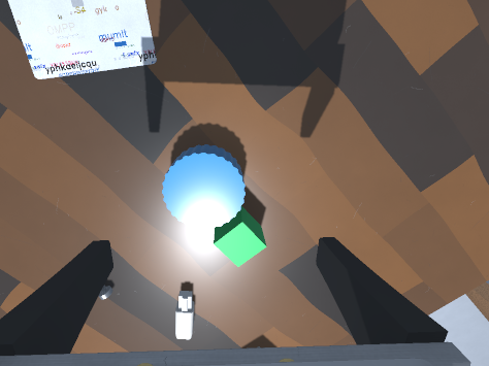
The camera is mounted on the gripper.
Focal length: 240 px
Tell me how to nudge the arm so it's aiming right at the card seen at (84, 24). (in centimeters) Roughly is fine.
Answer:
Left by 8 cm, up by 12 cm
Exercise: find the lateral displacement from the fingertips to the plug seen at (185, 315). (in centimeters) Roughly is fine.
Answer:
Left by 3 cm
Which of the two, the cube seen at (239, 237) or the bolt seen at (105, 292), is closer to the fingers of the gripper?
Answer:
The cube
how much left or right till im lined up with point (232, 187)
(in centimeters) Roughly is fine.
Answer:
Right by 1 cm
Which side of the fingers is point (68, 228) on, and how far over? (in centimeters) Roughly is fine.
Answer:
Left by 13 cm
